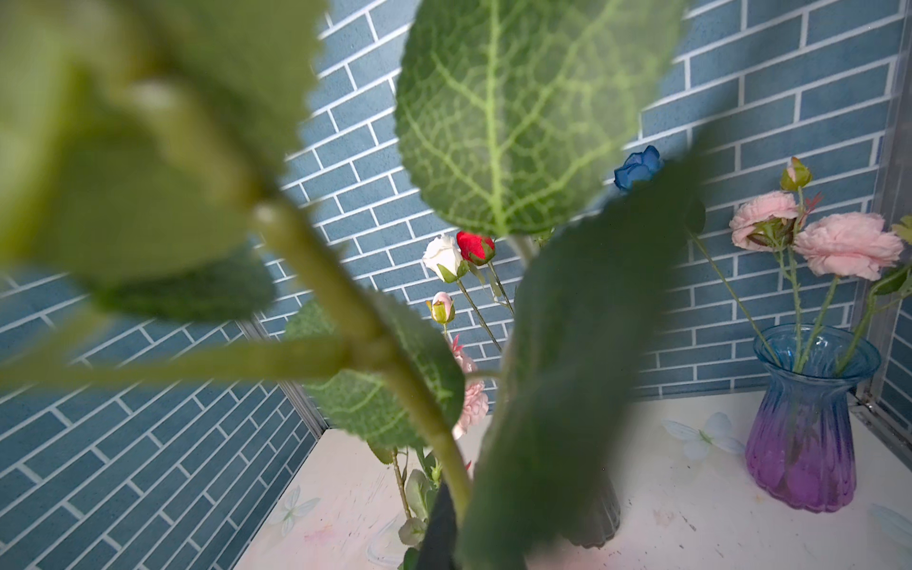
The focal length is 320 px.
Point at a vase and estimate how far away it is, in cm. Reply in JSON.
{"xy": [799, 452], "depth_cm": 42.4}
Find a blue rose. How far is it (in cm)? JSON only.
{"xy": [644, 163], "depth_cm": 44.0}
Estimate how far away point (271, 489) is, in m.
0.81
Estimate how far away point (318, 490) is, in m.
0.75
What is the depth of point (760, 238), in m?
0.45
